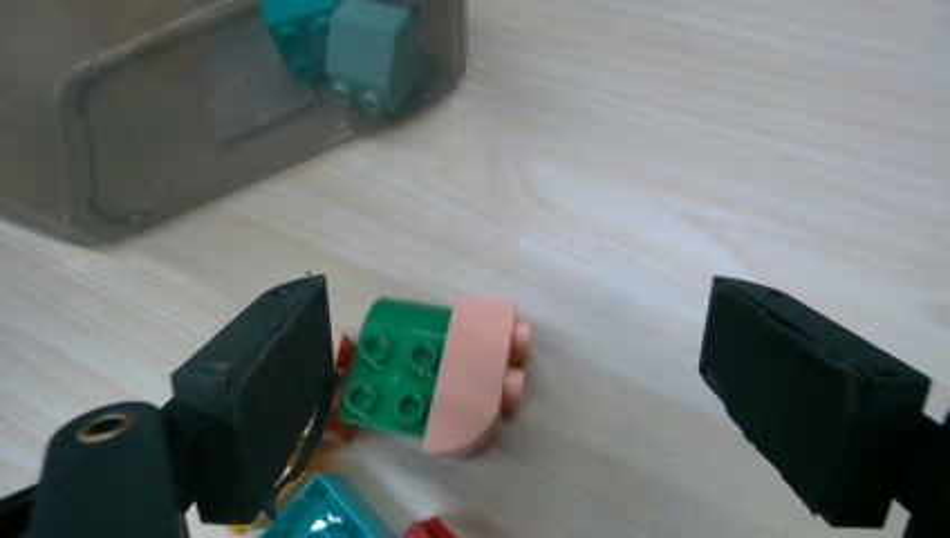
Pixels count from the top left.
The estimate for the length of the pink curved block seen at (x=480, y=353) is 1.8 inches.
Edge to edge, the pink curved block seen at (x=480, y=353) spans 0.9 inches.
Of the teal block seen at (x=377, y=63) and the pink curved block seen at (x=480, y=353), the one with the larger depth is the teal block.
